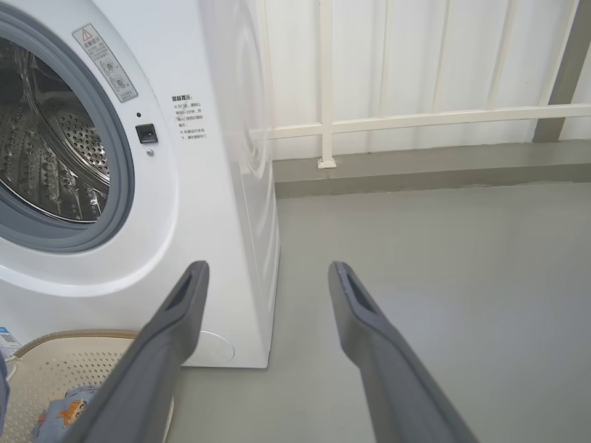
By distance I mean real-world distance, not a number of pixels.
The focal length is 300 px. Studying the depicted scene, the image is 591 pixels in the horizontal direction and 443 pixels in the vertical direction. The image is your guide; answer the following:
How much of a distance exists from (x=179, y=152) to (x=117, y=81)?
9.6cm

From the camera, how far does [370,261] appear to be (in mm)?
836

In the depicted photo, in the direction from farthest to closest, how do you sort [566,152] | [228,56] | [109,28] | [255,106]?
1. [566,152]
2. [255,106]
3. [228,56]
4. [109,28]

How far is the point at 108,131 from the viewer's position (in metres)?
0.328

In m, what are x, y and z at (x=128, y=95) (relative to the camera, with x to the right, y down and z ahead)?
(-0.179, -0.136, 0.308)

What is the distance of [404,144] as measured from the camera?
4.332ft

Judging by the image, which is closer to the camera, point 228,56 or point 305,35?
point 228,56

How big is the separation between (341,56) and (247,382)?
1051 mm

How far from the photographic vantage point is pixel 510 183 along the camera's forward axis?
1156mm

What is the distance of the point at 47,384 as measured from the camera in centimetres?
48.4

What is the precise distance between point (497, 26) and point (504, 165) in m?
0.460

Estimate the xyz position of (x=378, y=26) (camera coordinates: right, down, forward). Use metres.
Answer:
(0.276, -0.648, 1.046)

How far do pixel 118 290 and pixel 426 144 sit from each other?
1258 millimetres

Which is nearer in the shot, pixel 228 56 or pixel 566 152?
pixel 228 56

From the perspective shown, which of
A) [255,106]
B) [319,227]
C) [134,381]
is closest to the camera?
[134,381]

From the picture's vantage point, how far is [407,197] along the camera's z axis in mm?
1139

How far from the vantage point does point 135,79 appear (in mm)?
300

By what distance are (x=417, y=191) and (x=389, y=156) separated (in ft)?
0.681

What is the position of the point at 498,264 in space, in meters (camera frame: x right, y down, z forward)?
(0.495, 0.105, 0.805)

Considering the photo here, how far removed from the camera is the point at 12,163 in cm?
45.6

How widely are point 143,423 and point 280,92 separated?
1.180 metres

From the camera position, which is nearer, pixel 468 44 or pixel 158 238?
pixel 158 238

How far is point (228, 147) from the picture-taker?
336 mm
